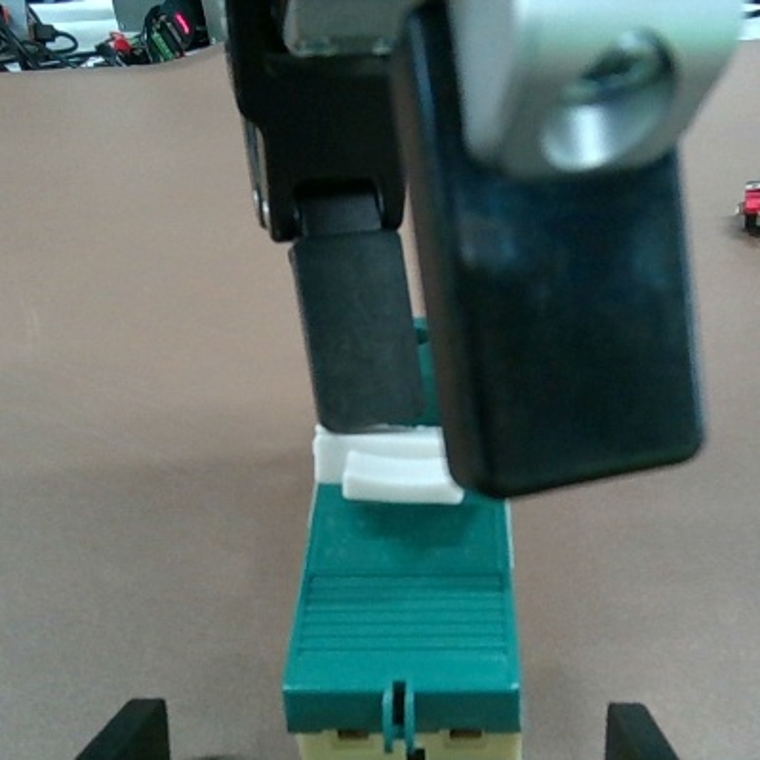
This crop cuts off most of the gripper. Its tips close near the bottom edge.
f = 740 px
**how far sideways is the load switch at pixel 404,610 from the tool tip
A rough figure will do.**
Right: 5 mm.

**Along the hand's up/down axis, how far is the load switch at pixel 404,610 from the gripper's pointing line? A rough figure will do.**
Up: 35 mm.

